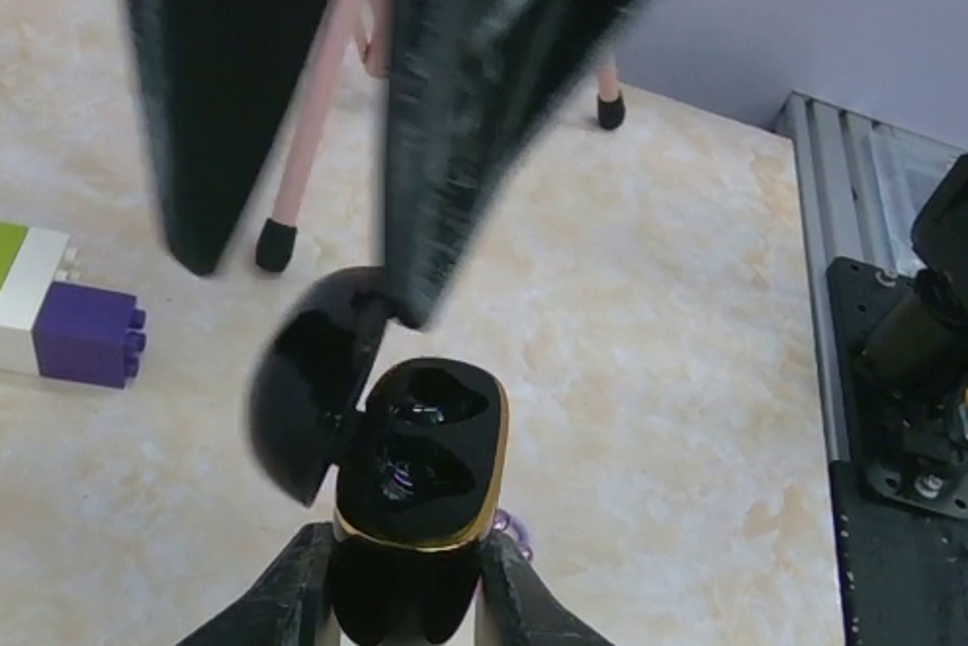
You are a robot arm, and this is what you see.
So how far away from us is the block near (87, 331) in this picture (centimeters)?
Maybe 37.3cm.
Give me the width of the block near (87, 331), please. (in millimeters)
Something like 48mm.
